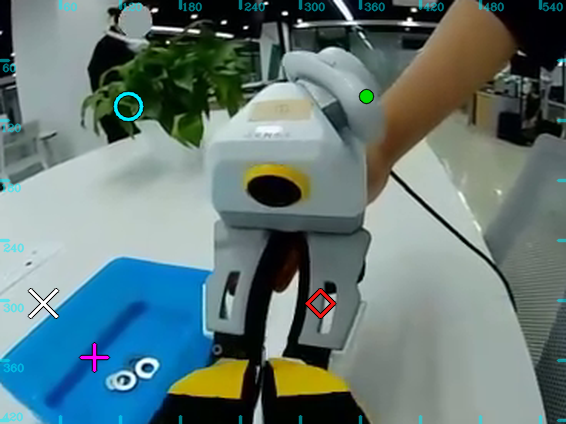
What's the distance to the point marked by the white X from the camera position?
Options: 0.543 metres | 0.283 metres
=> 0.283 metres
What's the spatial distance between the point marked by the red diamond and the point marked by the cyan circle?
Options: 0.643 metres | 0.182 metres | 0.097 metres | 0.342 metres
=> 0.643 metres
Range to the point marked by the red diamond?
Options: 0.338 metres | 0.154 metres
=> 0.154 metres
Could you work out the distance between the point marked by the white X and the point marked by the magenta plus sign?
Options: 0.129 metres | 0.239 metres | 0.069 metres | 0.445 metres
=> 0.129 metres
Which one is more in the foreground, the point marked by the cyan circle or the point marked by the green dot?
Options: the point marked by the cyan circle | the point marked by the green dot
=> the point marked by the green dot
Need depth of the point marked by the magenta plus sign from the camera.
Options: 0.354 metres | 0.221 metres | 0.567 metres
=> 0.221 metres
